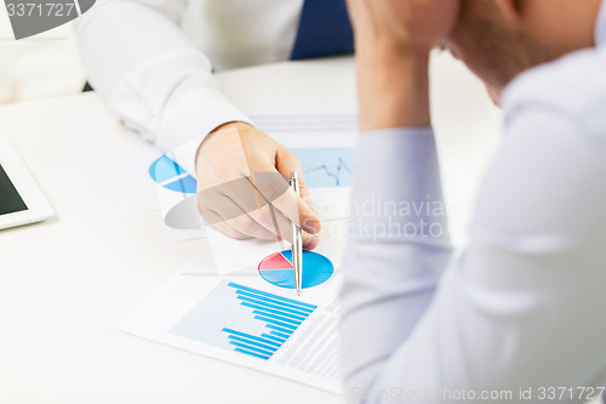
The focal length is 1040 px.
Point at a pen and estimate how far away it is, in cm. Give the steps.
Pixel: (297, 240)
Opposite edges: (295, 171), (298, 295)
Size in the image = √((298 − 295)² + (295 − 171)²) = 124 px
Physical size ≈ 11.5 cm
Distance from the camera = focal length × physical size ÷ size in the image = 1040 × 11.5 ÷ 124 = 96.5 cm
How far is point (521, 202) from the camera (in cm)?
64.1
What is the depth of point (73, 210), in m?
1.06
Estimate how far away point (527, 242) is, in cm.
64.4
